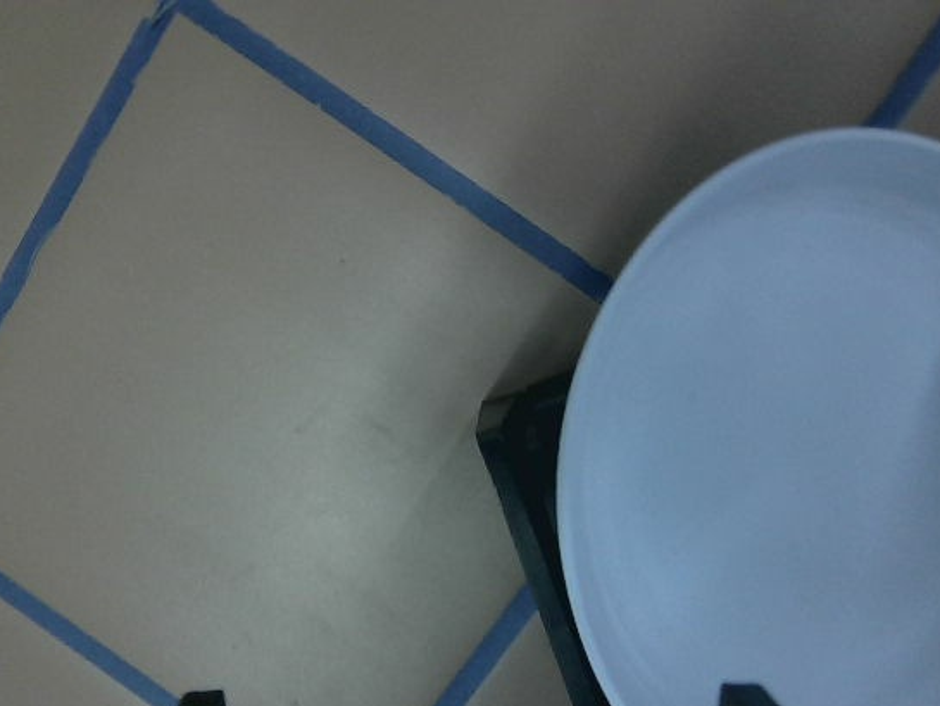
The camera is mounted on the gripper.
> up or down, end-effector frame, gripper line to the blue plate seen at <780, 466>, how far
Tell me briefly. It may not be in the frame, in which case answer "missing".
Approximately 2.7 cm up.
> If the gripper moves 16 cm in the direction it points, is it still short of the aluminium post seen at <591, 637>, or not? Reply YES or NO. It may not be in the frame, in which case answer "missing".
missing
